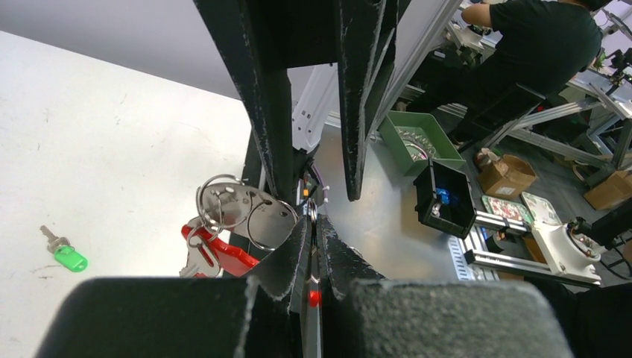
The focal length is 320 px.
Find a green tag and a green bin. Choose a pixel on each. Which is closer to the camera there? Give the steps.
Green tag: at (68, 257), depth ≈ 46.4 cm
Green bin: at (419, 123), depth ≈ 103.9 cm
Compare the depths: 46.4 < 103.9
Answer: green tag
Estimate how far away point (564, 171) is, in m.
3.770
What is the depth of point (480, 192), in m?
2.708
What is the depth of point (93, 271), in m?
0.466
